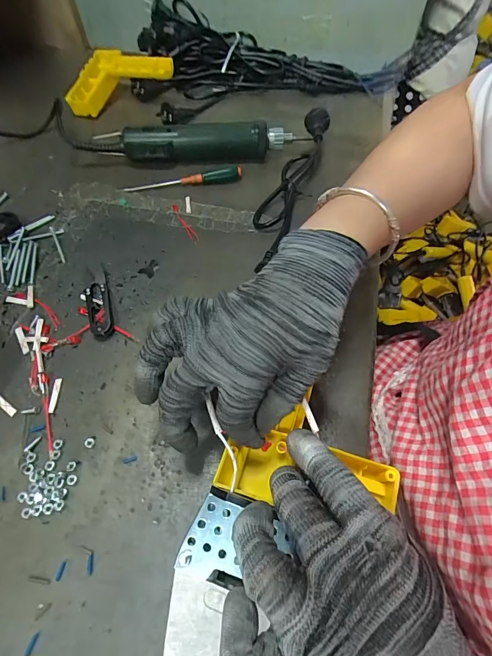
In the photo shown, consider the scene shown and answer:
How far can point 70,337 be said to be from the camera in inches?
12.44

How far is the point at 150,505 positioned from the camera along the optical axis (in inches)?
9.61

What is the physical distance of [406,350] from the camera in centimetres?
39.2

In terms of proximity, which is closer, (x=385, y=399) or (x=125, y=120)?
(x=385, y=399)

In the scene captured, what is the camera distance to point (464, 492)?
0.680ft

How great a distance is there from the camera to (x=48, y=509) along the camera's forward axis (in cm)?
24.2

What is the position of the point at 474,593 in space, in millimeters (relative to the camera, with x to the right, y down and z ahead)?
(123, 144, 186)

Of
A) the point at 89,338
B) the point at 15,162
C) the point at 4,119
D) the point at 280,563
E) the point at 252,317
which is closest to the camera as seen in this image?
the point at 280,563

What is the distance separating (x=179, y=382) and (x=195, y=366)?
0.043 ft

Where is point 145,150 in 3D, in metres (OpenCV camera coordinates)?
(-0.131, -0.230, 0.447)

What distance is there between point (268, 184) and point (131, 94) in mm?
284

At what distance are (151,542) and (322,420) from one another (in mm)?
150

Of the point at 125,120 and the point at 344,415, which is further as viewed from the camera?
the point at 125,120

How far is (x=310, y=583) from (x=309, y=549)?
1.3 centimetres

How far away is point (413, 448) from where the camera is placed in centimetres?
27.3

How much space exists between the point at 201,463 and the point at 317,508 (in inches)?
4.42

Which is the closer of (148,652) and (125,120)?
(148,652)

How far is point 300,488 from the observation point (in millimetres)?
183

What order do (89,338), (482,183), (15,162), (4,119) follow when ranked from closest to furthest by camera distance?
(482,183), (89,338), (15,162), (4,119)

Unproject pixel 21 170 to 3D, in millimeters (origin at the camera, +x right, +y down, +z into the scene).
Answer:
(-298, -209, 459)

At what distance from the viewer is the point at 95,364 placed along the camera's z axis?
30.6cm

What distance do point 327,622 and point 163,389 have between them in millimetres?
135

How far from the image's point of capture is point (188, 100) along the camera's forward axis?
555mm
